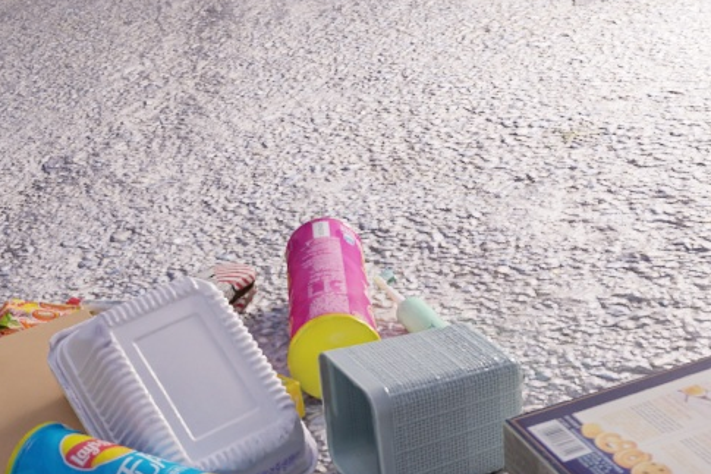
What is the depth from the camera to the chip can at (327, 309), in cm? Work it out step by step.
Edges: (318, 217), (320, 399)
True size across the line of sight ≈ 14.7 cm
Size in the image = √((320 - 318)² + (399 - 217)²) = 182 px
Focal length ≈ 1350 px
Distance from the camera = focal length · true size / size in the image = 1350 · 14.7 / 182 = 109.0 cm
